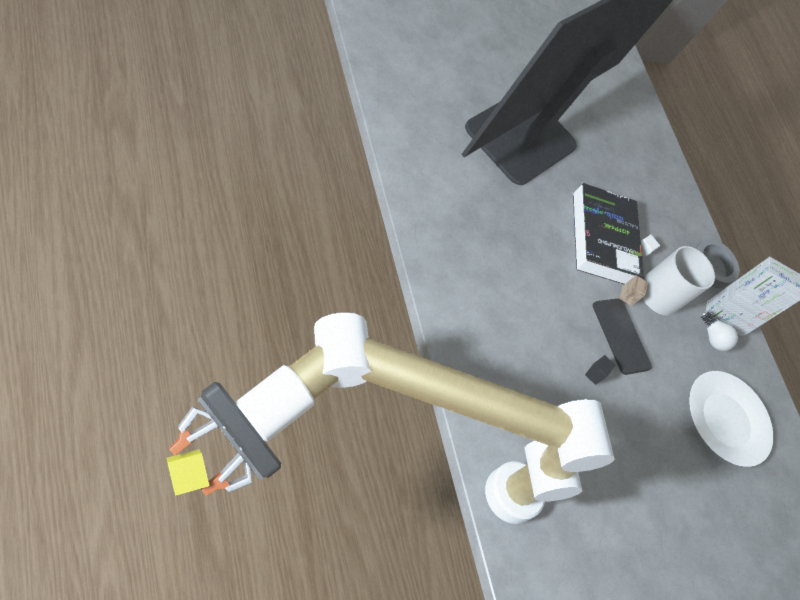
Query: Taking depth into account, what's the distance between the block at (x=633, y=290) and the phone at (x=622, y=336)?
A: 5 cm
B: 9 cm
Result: B
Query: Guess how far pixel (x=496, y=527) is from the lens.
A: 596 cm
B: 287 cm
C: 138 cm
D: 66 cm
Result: C
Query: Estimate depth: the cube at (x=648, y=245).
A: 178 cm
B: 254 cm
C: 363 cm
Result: A
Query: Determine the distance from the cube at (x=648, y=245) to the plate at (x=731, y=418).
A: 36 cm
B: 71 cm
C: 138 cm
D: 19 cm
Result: A
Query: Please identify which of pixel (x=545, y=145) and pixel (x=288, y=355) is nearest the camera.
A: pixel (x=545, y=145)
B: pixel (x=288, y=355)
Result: A
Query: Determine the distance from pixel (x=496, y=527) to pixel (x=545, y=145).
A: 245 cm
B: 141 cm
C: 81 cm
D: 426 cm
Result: C
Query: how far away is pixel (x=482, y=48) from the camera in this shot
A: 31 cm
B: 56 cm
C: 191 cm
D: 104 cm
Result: C
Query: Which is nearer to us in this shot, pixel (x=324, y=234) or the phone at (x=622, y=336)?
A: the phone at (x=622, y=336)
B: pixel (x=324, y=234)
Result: A
